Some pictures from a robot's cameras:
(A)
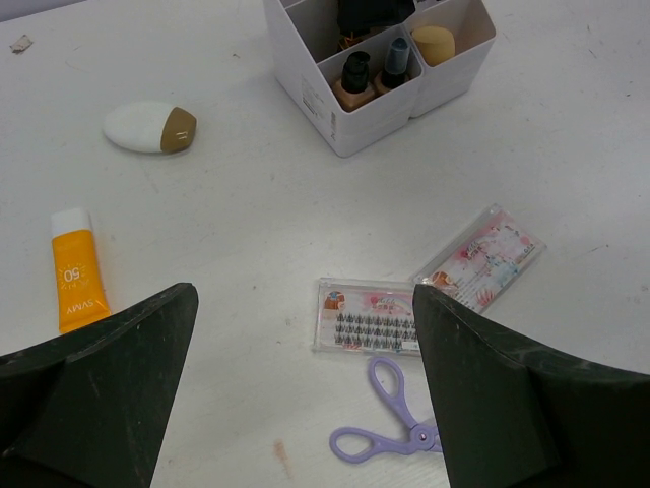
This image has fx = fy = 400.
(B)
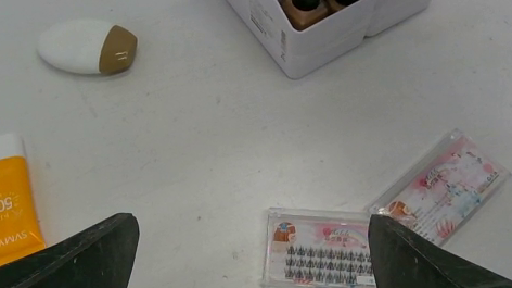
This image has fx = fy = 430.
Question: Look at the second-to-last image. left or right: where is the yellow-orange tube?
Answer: left

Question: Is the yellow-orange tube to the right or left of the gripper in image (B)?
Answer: left

